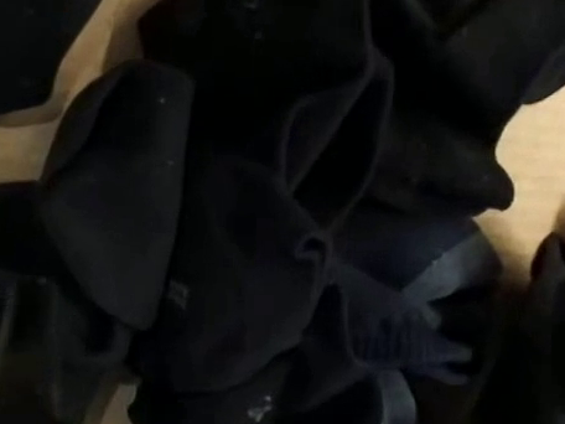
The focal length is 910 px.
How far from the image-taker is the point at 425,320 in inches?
13.32

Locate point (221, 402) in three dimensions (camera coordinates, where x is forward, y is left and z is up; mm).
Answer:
(314, 22, -66)

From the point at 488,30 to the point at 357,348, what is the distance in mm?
114

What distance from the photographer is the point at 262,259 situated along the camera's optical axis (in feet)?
0.913

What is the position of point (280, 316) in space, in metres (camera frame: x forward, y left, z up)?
(0.282, 0.001, -0.032)

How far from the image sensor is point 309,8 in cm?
28.2

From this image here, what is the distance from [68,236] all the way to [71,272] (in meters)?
0.012

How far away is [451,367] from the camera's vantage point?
0.345 metres

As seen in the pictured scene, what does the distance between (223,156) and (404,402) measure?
124 millimetres

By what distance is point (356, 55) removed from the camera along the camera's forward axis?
0.907 ft

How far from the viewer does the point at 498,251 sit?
364 mm

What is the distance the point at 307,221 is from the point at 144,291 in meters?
0.054

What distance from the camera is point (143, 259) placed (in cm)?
27.2

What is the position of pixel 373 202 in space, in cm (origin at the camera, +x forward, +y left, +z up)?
(33.0, -3.1, 0.3)

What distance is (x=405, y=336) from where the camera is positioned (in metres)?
0.330

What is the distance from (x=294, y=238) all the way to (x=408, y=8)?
0.084 meters

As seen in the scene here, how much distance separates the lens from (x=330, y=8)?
0.280 metres

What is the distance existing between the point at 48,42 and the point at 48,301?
0.161m
